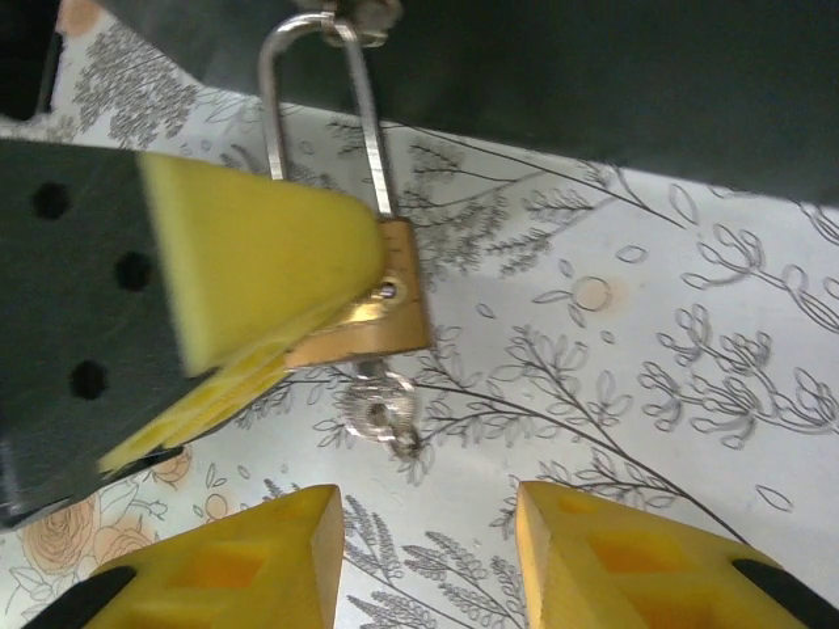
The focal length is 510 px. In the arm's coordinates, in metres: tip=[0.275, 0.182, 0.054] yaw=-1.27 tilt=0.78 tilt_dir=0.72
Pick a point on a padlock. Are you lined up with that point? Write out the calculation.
Padlock: at (384, 312)
Where the gripper would land if lowered vertically: (488, 490)
Gap right in the image ≈ -0.005 m
Gap up in the image ≈ 0.036 m
Image right, in the arm's axes = (cos(yaw), sin(yaw)) = (cos(-1.27), sin(-1.27)) = (0.296, -0.955)
Image up, in the arm's axes = (-sin(yaw), cos(yaw)) = (0.955, 0.296)
Move = gap right · image right + gap up · image up = -0.005 · (0.296, -0.955) + 0.036 · (0.955, 0.296) = (0.033, 0.015) m
Goal = tip + move = (0.275, 0.182) + (0.033, 0.015) = (0.308, 0.197) m
Distance to move = √(0.033² + 0.015²) = 0.036 m
Lined up (within 0.02 m)? 0.036 ≥ 0.02, so no
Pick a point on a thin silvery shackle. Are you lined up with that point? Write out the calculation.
Thin silvery shackle: at (323, 98)
Where the gripper would land if lowered vertically: (488, 490)
Gap right in the image ≈ -0.046 m
Gap up in the image ≈ 0.122 m
Image right, in the arm's axes = (cos(yaw), sin(yaw)) = (cos(-1.27), sin(-1.27)) = (0.296, -0.955)
Image up, in the arm's axes = (-sin(yaw), cos(yaw)) = (0.955, 0.296)
Move = gap right · image right + gap up · image up = -0.046 · (0.296, -0.955) + 0.122 · (0.955, 0.296) = (0.103, 0.080) m
Goal = tip + move = (0.275, 0.182) + (0.103, 0.080) = (0.378, 0.262) m
Distance to move = √(0.103² + 0.080²) = 0.130 m
Lined up (within 0.02 m)? 0.130 ≥ 0.02, so no
